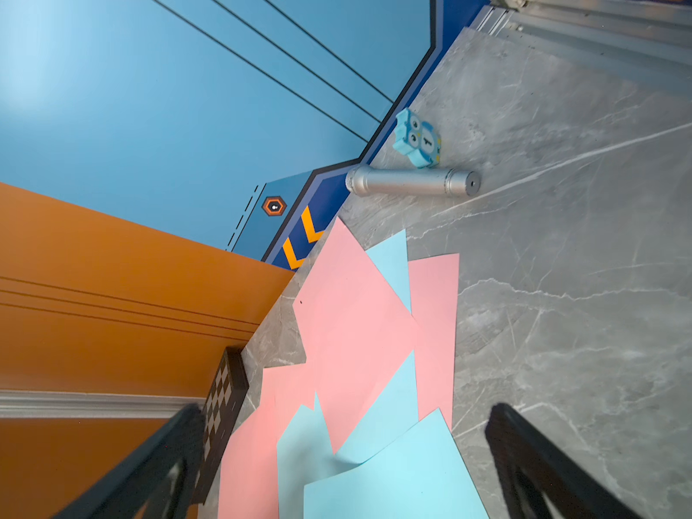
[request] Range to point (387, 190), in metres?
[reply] In camera coordinates, point (387, 190) has a depth of 0.420 m.
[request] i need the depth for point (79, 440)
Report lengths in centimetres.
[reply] Looking through the camera, point (79, 440) is about 76.8 cm away.
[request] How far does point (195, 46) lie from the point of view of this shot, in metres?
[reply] Seen from the camera, point (195, 46) lies at a depth of 0.383 m.
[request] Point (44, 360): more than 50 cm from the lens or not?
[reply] yes
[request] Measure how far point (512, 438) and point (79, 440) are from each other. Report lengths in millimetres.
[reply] The direct distance between point (512, 438) and point (79, 440) works out to 1085 mm.
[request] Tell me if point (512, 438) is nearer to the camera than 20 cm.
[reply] yes
